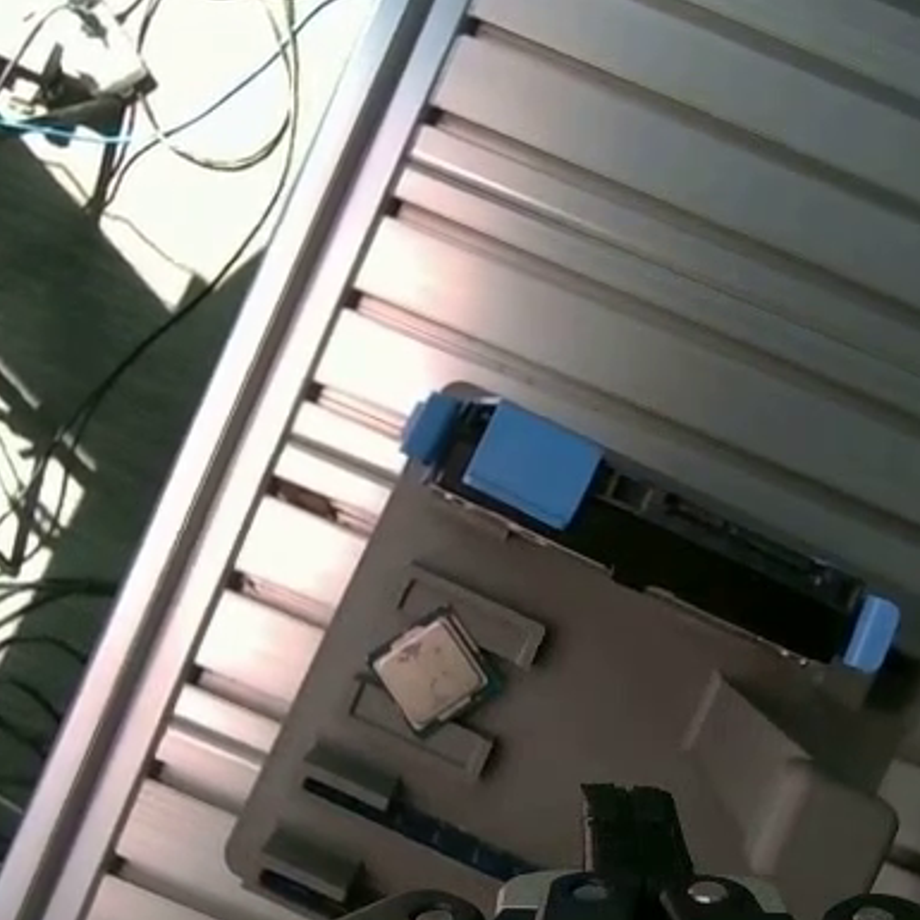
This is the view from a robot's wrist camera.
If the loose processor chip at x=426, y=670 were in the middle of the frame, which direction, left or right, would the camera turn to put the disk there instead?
right
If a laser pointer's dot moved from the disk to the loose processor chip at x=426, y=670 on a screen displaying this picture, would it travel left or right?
left
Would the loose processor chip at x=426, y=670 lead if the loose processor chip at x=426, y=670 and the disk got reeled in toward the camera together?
no
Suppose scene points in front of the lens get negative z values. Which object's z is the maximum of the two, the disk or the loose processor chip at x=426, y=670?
the disk
